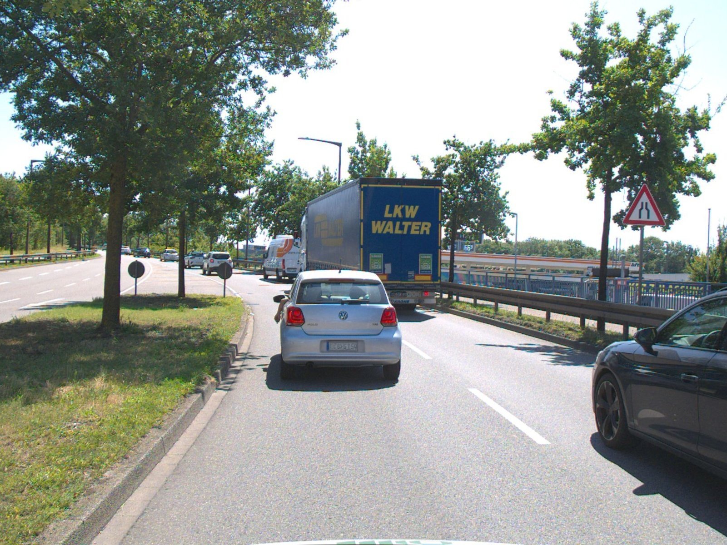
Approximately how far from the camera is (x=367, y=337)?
9464 millimetres

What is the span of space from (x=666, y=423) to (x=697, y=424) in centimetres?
32

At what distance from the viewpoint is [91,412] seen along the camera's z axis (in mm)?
6648

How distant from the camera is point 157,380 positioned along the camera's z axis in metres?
8.24

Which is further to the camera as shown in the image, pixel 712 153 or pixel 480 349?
pixel 712 153

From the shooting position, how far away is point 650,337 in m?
5.71

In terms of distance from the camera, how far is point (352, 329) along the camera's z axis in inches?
374

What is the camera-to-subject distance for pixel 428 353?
13146 millimetres

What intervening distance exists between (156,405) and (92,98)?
28.4 feet

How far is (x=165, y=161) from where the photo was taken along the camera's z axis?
14890 mm

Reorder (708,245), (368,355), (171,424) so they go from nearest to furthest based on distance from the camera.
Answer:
(171,424)
(368,355)
(708,245)

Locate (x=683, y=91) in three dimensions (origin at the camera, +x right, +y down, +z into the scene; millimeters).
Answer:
(6552, -3528, 15062)

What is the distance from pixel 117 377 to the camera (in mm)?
8505

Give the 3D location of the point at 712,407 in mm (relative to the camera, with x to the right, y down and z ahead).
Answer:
(2299, 849, 4870)

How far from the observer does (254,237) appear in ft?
248

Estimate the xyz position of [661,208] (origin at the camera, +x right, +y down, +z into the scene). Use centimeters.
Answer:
(550, -112, 1359)

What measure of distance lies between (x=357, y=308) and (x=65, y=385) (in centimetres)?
361

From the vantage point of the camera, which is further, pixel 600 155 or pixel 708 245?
pixel 708 245

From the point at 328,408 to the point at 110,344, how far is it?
238 inches

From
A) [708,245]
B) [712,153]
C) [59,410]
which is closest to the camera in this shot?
[59,410]

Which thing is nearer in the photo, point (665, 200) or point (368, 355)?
point (368, 355)

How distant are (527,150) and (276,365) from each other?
8.63m

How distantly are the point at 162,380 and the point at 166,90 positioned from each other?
5267 millimetres
